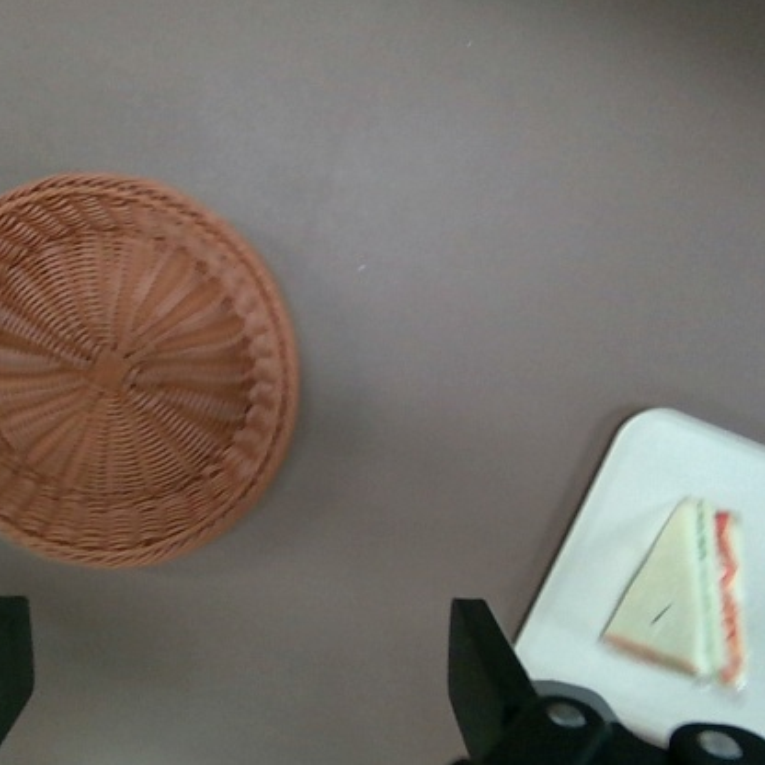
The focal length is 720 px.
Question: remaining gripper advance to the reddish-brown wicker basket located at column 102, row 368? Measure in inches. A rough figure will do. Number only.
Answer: 16

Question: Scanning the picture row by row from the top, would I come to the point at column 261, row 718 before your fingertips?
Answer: no

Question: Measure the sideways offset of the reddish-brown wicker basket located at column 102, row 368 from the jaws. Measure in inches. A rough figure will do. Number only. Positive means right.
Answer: -6

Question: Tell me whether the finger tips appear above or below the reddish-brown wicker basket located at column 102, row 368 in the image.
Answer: below

